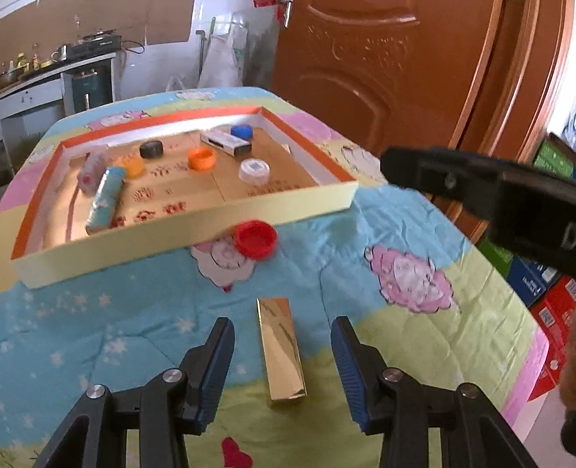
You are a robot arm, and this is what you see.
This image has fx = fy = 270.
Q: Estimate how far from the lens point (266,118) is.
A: approx. 36.4 cm
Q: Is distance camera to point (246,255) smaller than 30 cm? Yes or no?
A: yes
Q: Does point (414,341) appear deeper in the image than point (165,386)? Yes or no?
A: yes
